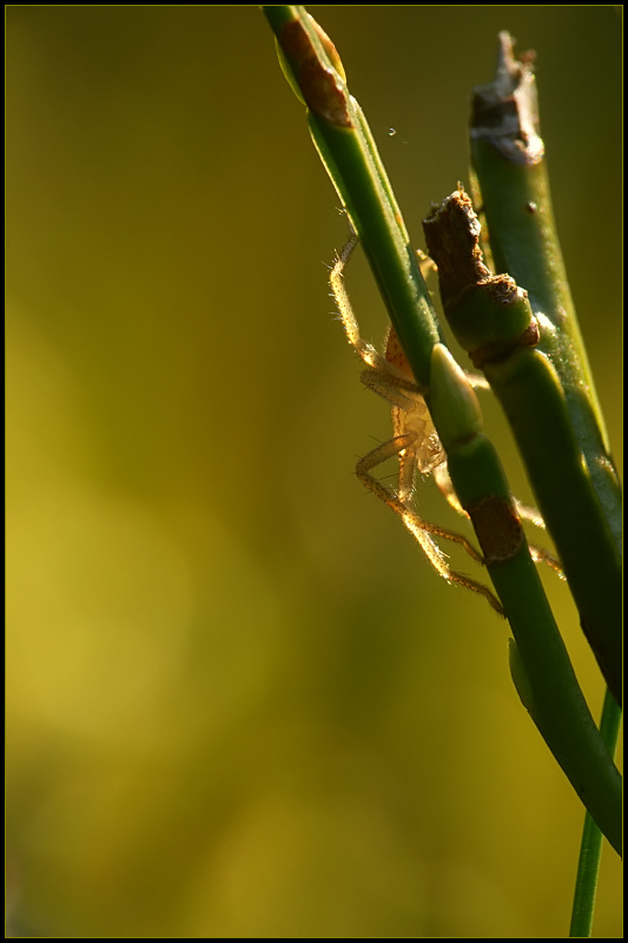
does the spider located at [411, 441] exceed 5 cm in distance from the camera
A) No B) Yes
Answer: B
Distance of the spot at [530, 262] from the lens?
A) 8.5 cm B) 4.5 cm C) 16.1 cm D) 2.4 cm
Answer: B
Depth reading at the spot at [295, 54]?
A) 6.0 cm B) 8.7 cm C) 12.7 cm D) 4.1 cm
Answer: D
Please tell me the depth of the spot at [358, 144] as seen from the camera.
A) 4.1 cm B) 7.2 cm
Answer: A
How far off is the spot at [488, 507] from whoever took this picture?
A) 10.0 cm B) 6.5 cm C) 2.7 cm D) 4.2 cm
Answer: D
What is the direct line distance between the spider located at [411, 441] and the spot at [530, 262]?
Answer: 2.4 cm
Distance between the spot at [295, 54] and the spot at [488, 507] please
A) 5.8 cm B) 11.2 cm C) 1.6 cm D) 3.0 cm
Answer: C
